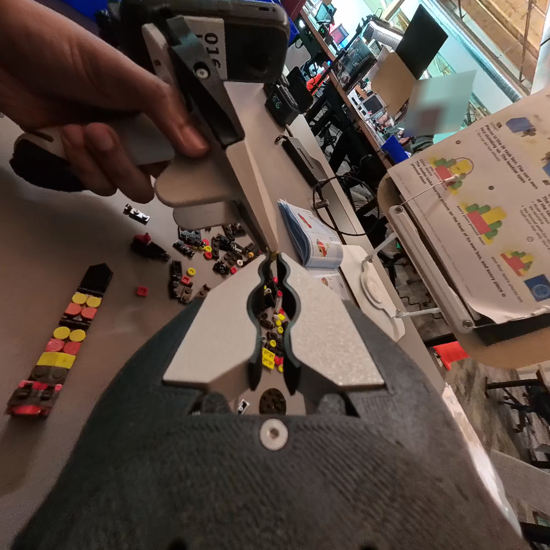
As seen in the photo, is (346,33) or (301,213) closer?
(301,213)

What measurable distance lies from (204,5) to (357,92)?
2335 mm

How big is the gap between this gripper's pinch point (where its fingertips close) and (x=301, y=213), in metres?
0.289

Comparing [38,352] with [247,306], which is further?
[38,352]

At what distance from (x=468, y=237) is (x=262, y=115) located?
496 millimetres

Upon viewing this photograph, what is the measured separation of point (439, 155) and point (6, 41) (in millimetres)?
468

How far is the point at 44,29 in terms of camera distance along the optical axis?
113 millimetres

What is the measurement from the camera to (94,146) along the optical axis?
136 millimetres

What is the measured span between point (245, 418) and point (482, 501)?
0.048m

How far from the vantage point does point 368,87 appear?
1793 mm

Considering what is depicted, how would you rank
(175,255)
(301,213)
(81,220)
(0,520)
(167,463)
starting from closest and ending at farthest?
(167,463)
(0,520)
(81,220)
(175,255)
(301,213)

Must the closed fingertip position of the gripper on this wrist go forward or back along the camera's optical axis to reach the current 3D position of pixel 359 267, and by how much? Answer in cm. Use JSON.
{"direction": "forward", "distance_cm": 35.9}

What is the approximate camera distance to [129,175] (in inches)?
5.97

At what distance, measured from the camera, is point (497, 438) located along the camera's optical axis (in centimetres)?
270.1

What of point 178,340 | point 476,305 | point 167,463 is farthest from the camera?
point 476,305

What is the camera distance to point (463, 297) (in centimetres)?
32.8

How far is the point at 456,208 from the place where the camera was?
34.4cm

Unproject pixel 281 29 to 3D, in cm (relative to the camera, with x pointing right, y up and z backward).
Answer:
(0.5, 17.6, -16.5)

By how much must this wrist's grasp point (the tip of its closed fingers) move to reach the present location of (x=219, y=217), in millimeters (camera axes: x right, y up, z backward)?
(-41, 29, -20)

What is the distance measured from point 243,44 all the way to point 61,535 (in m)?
0.250

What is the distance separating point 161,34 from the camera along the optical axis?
5.13 inches

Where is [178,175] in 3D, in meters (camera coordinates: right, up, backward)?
(-0.056, 0.058, -0.133)

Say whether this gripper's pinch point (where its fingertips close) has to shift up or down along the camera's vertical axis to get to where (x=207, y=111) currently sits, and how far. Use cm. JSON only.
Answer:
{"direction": "up", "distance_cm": 7.5}

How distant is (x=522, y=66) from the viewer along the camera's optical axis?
4.245 metres

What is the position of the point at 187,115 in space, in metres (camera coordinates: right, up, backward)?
(-0.049, 0.089, -0.129)

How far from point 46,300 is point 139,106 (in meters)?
0.138

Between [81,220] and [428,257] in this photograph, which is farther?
[428,257]
